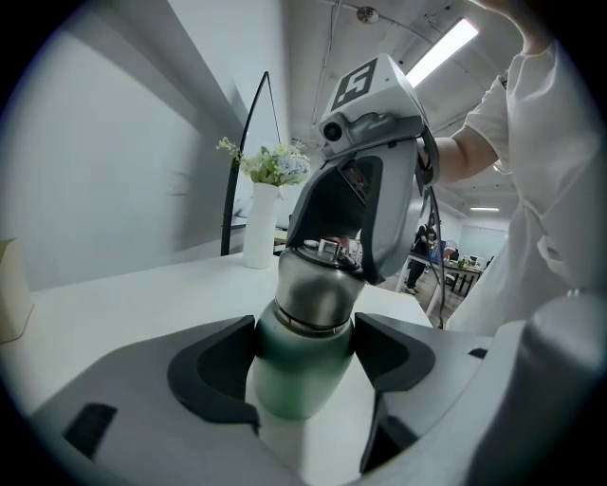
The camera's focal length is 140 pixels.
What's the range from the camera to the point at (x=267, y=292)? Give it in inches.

11.4

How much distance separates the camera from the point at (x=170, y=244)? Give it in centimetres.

59.3

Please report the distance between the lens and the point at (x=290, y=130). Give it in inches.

126.0

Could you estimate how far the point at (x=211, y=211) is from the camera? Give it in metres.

0.948

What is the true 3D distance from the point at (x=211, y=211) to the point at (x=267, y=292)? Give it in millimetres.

963

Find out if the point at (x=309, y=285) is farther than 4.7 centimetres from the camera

Yes.

